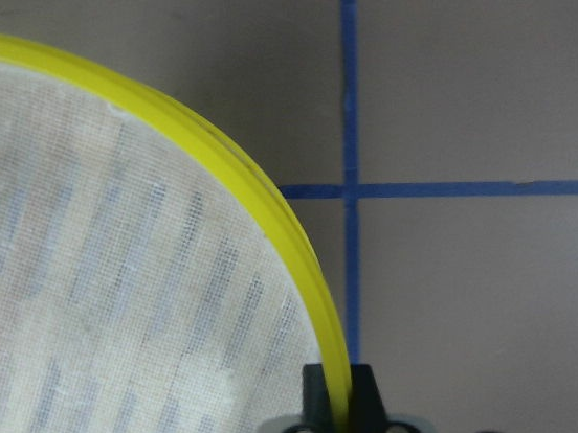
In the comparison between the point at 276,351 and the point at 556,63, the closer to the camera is the point at 276,351.
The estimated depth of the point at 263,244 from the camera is 15.8 cm.
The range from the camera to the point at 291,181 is 32.9 cm.
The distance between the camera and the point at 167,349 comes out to 17.0 cm.
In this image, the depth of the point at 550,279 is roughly 32.8 cm.
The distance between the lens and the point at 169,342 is 16.9 cm.
